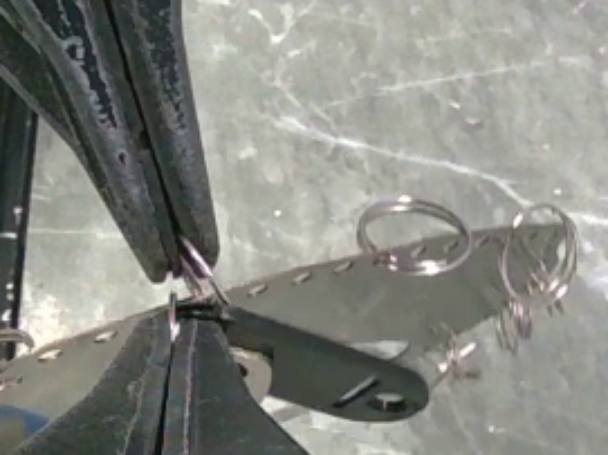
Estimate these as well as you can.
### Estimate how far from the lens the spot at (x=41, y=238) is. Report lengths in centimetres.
I'd estimate 44.7cm.

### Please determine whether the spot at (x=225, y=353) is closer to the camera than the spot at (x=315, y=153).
yes

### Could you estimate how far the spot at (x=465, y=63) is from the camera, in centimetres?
Roughly 47.6cm from the viewpoint.

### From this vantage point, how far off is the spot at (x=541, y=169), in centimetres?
About 45.4cm.

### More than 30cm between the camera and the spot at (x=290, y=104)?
yes

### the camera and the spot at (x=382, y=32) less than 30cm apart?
no

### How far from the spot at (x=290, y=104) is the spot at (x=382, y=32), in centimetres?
I get 6.0cm.

